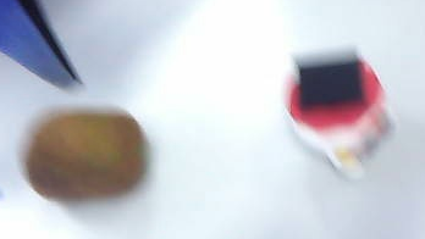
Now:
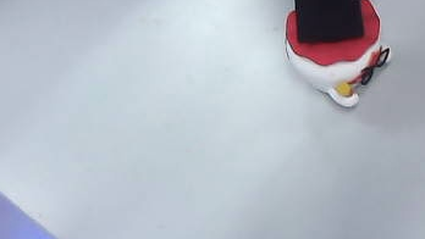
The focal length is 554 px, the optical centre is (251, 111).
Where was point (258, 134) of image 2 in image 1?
[256, 199]
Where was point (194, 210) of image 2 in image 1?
out of view
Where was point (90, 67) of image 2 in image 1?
hidden
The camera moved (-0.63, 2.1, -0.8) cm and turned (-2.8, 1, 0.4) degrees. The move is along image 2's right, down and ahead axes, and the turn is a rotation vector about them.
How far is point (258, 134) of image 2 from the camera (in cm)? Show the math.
In image 1: (256, 199)
Lens distortion: small
Without the rotation = (256, 199) rotated by (2.8, -1, -0.4) degrees = (247, 171)
Parallax in y = 171 - 134 = 37 px
Pixels from centre = 171 - 111 = 60 px
Depth = (focal length * move down - pixels from centre * move ahead) / parallax = (554 * 2.1 - 60 * (-0.8)) / 37 = (1163.4 - (-48)) / 37 = 1211.4 / 37 = 32.7 cm
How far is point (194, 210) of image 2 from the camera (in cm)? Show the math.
In image 1: out of view, so can't triangulate
Depth: about 30.9 cm
